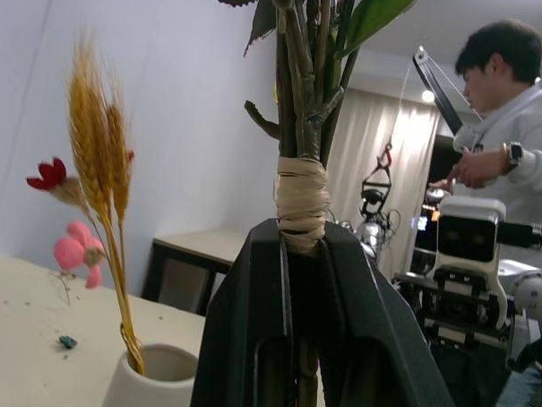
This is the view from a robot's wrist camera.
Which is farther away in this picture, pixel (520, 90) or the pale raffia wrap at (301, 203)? pixel (520, 90)
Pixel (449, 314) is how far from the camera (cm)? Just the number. 26.6
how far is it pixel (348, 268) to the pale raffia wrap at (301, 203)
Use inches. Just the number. 0.7
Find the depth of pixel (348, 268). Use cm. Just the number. 6.8
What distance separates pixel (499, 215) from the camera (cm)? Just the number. 25.6
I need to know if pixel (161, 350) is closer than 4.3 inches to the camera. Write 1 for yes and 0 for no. 0
